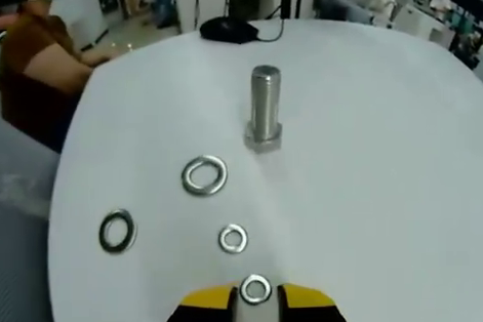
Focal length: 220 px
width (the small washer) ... 0.7 in.
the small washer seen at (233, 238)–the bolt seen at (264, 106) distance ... 3.6 in.
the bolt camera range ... 5.5 in.
